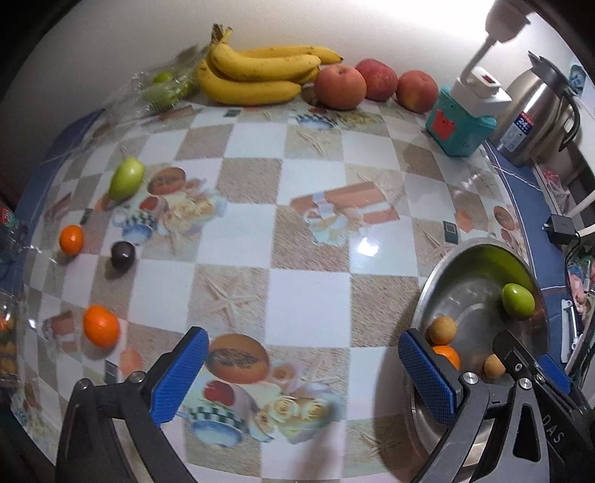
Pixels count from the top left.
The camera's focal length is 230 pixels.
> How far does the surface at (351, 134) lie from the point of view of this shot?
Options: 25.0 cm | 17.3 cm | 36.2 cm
25.0 cm
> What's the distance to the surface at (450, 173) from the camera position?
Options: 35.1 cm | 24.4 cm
24.4 cm
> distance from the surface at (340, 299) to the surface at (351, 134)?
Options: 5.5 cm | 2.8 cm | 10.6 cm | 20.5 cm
20.5 cm
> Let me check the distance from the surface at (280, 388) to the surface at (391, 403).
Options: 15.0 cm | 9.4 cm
9.4 cm
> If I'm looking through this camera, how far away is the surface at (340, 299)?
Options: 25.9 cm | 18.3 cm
18.3 cm
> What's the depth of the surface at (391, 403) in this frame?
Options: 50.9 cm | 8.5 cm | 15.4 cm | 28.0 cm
15.4 cm
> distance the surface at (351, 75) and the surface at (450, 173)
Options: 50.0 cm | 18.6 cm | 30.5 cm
18.6 cm
